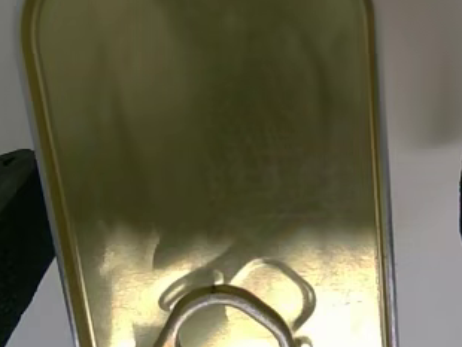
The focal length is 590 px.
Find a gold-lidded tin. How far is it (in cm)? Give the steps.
Position in the image: (198, 94)
Endpoints: (49, 214), (386, 181)
Span in the image = sqrt((386 - 49)^2 + (214 - 181)^2) = 339 px
Physical span: about 5.6 cm
Depth = focal length * physical span / span in the image = 590 * 5.6 / 339 = 9.7 cm
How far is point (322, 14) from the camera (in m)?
0.091
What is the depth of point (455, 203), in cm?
15.1
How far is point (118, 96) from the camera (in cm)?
9.2
